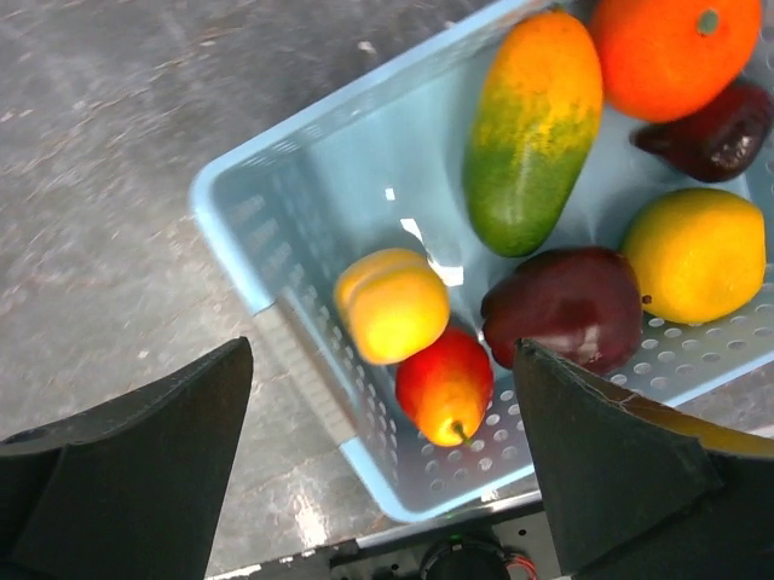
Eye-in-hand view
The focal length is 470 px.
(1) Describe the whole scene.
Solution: A pale blue perforated plastic basket sits on a grey, marbled surface and holds several fruit-like items in yellow, orange, red, dark maroon and green. Two dark gripper fingers reach in from the bottom of the view. Light reflects off the surface and the basket.
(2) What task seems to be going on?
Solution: The gripper seems to be picking fruit-like items from a basket or placing them in it.
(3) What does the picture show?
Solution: It shows a light blue plastic basket of colourful fruit-like items on a grey surface, seen from between two dark gripper fingers.
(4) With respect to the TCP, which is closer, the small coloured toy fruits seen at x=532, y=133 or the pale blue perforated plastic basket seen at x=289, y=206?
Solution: The small coloured toy fruits
